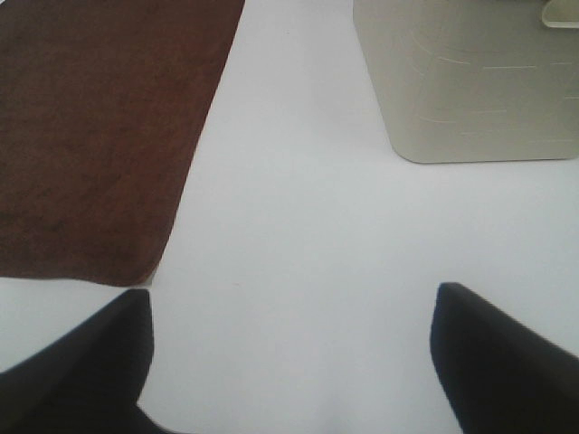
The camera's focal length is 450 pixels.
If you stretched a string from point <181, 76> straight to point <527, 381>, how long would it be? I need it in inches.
20.3 inches
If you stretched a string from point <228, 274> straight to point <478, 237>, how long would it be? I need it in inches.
8.9 inches
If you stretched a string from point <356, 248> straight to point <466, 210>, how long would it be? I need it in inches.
4.6 inches
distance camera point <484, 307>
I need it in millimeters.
101 millimeters
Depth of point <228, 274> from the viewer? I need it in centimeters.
37.6 centimeters
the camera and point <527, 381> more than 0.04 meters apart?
Yes
